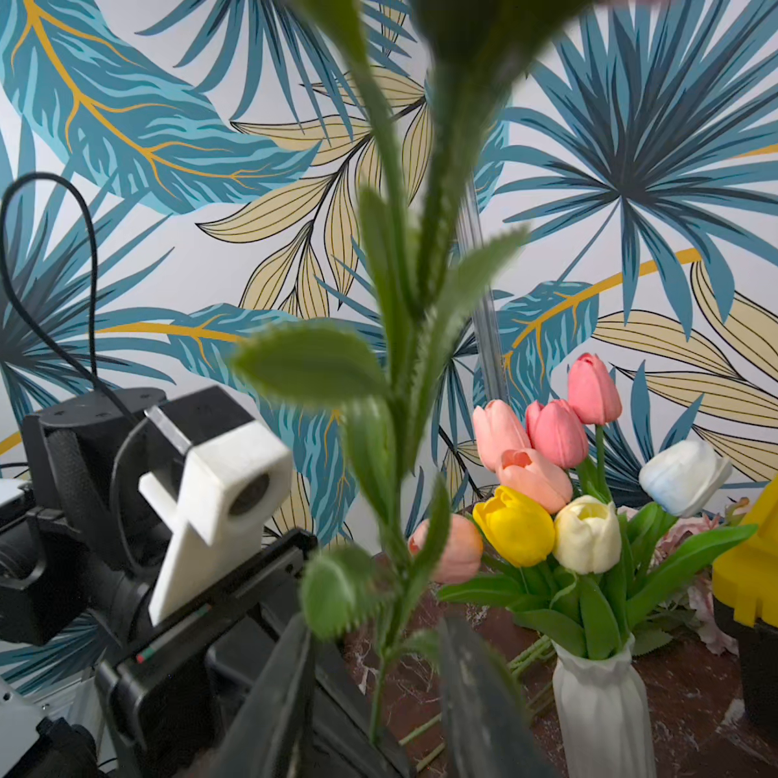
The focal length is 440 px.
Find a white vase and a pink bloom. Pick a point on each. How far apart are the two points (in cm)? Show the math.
White vase: at (600, 690), depth ~ 29.0 cm
Pink bloom: at (556, 430), depth ~ 28.3 cm
Gap in the image plane ~ 16.5 cm
Depth gap = 29.0 - 28.3 = 0.7 cm
Distance = sqrt(gap in the image plane**2 + depth gap**2) = sqrt(16.5**2 + 0.7**2) = 16.5 cm
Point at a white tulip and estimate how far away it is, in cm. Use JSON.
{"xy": [686, 474], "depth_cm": 24.6}
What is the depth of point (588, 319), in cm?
68.0
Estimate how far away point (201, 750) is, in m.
0.173
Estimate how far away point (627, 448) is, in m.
0.679
